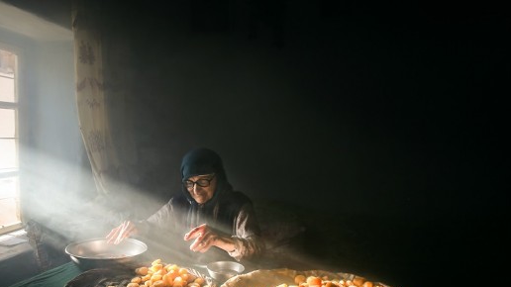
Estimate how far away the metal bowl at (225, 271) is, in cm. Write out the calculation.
Opposite edges: (208, 273), (244, 268)
Physical span ≈ 18.8 cm
Apparent span = sqrt((244 - 208)^2 + (273 - 268)^2) = 36 px
Focal length ≈ 380 px
Depth = focal length * physical span / apparent span = 380 * 18.8 / 36 = 198.4 cm
